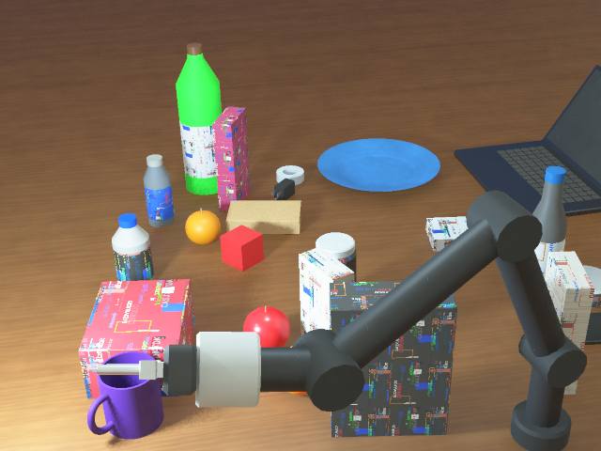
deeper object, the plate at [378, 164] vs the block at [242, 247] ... plate
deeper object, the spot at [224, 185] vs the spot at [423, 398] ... spot at [224, 185]
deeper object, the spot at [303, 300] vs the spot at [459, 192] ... spot at [459, 192]
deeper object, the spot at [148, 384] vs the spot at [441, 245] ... spot at [441, 245]
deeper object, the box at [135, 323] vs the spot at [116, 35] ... spot at [116, 35]
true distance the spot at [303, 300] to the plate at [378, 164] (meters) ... 0.66
